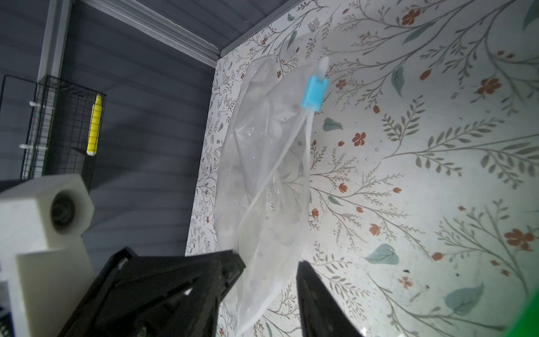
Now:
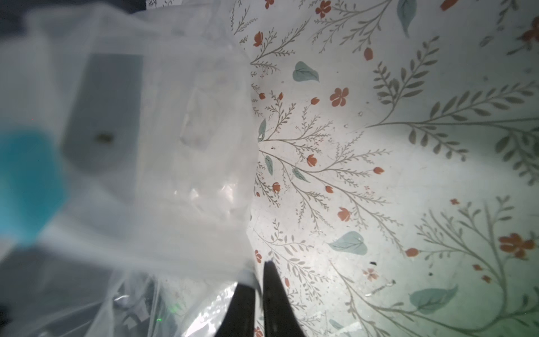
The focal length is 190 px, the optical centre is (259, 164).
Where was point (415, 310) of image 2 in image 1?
[452, 313]
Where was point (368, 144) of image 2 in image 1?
[386, 171]
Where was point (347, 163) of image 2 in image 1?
[372, 186]
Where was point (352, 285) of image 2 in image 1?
[391, 295]
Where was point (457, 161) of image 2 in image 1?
[455, 176]
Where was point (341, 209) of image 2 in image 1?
[372, 225]
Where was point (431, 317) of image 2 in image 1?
[468, 318]
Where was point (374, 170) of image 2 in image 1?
[393, 190]
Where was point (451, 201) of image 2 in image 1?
[459, 208]
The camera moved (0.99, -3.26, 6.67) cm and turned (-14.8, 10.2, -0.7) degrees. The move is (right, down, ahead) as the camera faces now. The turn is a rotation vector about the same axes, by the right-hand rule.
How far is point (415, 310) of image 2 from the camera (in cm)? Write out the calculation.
Match in image 1: (452, 313)
Lens distortion: small, but non-square pixels can throw off triangulation
Estimated depth ≈ 14.4 cm
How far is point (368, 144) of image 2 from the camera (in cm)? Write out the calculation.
Match in image 1: (386, 171)
Lens distortion: small
With the camera's turn undone = (386, 171) rotated by (14.8, -10.2, 0.7) degrees = (344, 124)
Disparity in x = 344 - 368 = -24 px
Pixels from centre = 344 - 259 = 85 px
Depth = (focal length × move right - pixels from centre × move ahead) / disparity = (190 × 0.99 - 85 × 6.67) / (-24) = (188.1 - 566.95) / (-24) = -378.85 / (-24) = 15.8 cm
